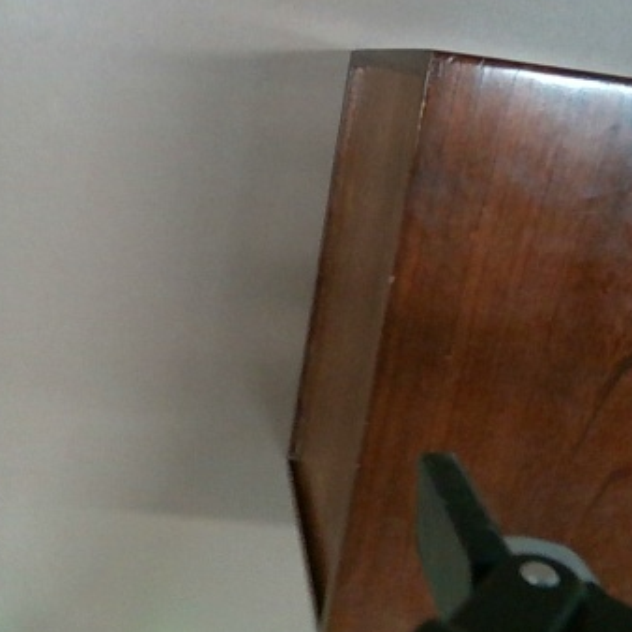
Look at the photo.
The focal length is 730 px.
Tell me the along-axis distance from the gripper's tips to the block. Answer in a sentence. Along the tool axis, the block sits beyond the tool tip by 21 cm.
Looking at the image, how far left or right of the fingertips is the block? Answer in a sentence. Seen from the wrist camera, the block is offset from the fingertips by 18 cm to the right.
